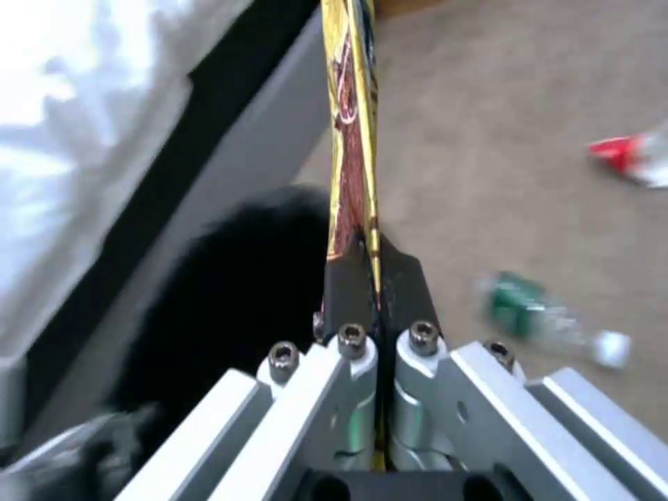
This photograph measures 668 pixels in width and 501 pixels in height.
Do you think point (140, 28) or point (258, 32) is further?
point (258, 32)

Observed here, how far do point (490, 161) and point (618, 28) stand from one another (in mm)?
345

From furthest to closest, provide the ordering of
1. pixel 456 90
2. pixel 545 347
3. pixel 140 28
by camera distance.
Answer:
1. pixel 456 90
2. pixel 140 28
3. pixel 545 347

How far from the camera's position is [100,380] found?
69.4 cm

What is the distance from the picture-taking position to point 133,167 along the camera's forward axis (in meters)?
0.630

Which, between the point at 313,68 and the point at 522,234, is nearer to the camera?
the point at 522,234

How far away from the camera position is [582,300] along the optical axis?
468 millimetres

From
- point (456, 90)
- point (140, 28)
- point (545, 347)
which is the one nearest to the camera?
point (545, 347)

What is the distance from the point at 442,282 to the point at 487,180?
18.9cm

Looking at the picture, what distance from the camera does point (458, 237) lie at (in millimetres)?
607

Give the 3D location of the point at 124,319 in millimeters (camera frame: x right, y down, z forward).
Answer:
(-444, 107, 710)

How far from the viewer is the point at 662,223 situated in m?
0.471

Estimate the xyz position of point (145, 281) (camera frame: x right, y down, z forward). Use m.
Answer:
(-0.411, 0.047, 0.731)

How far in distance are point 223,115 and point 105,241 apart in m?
0.336

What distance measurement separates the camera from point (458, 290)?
55.6 centimetres

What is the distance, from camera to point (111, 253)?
2.168 feet

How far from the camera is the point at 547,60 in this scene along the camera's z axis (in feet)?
2.399

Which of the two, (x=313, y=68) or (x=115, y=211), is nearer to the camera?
(x=115, y=211)

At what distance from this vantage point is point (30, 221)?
0.505 metres

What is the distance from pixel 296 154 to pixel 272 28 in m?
0.254

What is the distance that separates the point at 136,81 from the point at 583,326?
76.3 centimetres

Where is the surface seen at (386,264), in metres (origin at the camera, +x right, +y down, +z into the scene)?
(0.019, 0.003, 0.123)

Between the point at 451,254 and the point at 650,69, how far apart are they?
0.439 m
